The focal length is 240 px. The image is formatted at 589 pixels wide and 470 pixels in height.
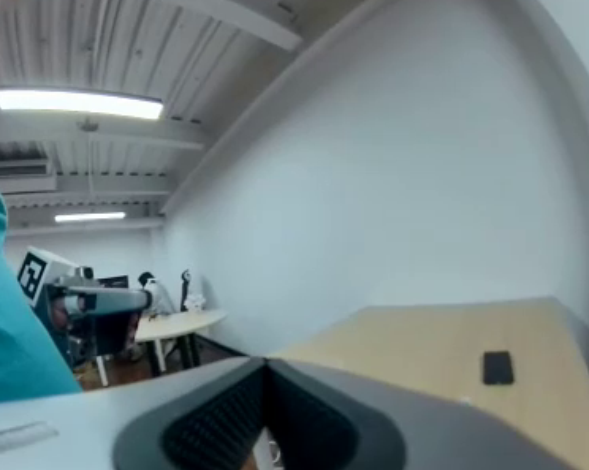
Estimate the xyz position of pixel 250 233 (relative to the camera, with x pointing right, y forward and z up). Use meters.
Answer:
(-0.427, 2.317, 0.018)

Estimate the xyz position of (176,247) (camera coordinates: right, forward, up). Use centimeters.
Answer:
(-213.7, 400.3, -22.0)

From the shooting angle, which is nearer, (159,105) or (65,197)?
(159,105)

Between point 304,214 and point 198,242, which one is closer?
point 304,214

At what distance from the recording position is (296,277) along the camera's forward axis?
1887 mm

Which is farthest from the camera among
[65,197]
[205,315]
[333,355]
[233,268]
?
[65,197]

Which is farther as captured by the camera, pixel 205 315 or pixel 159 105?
pixel 205 315

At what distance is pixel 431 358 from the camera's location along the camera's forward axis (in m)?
0.630

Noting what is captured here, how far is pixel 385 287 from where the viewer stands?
1.353m

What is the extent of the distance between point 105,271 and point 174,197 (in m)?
2.374

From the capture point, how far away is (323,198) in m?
1.658

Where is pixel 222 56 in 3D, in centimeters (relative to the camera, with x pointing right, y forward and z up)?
(-60.7, 182.4, 163.2)

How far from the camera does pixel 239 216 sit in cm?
244.2

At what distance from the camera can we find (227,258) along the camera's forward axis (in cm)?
266.7

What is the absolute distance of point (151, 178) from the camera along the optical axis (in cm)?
376.4

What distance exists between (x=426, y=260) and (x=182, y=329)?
5.143 feet

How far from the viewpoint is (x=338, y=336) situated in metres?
0.992

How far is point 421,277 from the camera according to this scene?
1.203 meters

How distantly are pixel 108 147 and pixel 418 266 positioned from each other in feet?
12.266

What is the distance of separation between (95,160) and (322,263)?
11.646 ft

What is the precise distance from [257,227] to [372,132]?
1.319 meters

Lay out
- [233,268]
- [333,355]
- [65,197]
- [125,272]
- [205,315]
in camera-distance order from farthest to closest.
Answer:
[125,272]
[65,197]
[233,268]
[205,315]
[333,355]

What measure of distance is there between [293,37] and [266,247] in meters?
1.734
